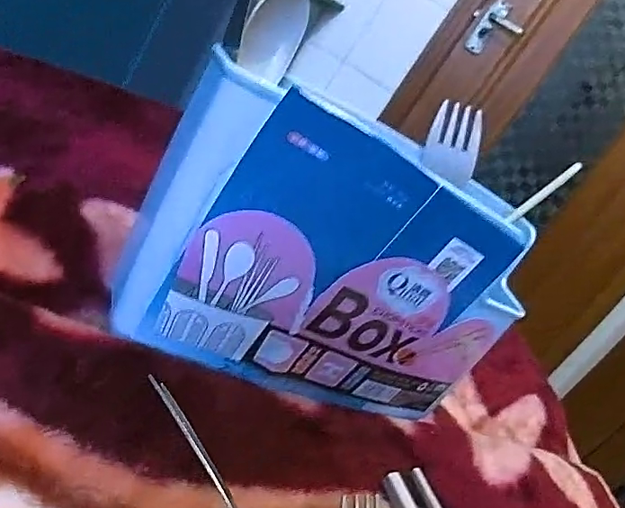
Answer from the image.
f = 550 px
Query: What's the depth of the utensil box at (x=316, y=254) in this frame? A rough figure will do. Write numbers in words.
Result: two hundred eleven millimetres
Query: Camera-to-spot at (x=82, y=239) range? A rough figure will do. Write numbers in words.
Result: two hundred fifty-nine millimetres
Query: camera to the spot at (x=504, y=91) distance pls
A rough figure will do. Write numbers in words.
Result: one thousand four hundred twenty-seven millimetres
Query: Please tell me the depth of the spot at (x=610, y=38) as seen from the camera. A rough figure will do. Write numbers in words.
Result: one thousand three hundred two millimetres
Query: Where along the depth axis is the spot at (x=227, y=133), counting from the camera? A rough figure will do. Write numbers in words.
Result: one hundred ninety millimetres
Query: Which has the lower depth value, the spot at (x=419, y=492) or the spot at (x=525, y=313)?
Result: the spot at (x=419, y=492)
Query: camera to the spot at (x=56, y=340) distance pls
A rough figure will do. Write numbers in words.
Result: one hundred ninety-two millimetres
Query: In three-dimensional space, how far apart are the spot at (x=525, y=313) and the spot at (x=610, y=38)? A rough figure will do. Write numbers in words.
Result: eight hundred fifty-seven millimetres
